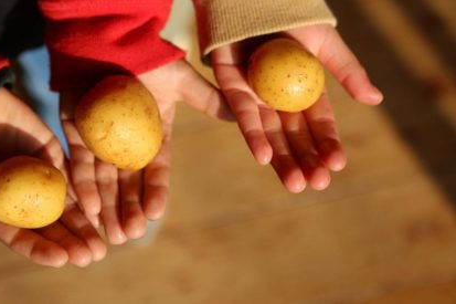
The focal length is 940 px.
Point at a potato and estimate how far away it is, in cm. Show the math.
Pixel: (120, 122)
Edges: (98, 83), (145, 165)
Size in the image = sqrt((145 - 98)**2 + (165 - 83)**2) = 95 px
Real size ~ 5.4 cm
Depth = focal length * real size / size in the image = 940 * 5.4 / 95 = 53.4 cm
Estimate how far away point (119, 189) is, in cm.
55.7
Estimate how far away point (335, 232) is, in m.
0.753
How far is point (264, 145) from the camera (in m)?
0.533
